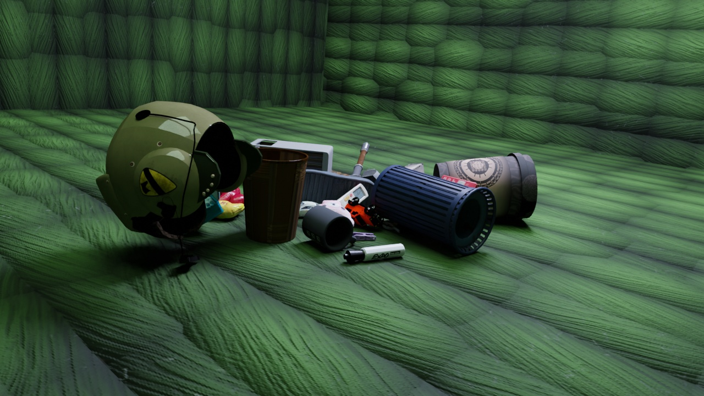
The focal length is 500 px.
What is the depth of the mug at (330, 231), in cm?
100.1
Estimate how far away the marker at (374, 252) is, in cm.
94.5
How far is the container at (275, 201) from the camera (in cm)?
100.8
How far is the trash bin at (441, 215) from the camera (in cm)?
108.4
